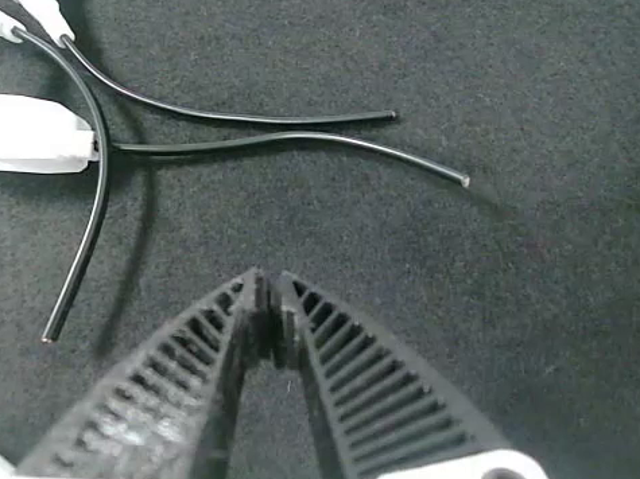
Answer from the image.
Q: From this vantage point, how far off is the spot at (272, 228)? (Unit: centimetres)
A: Roughly 19.8 centimetres from the viewpoint.
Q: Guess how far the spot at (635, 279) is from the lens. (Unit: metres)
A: Depth: 0.173 metres.
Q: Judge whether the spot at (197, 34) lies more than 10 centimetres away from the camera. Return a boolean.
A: true
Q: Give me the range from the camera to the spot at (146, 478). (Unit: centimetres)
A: Looks like 8.0 centimetres.
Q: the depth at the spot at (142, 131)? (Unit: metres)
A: 0.219 metres or so.
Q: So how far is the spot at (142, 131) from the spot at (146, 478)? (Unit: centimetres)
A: I get 16.1 centimetres.
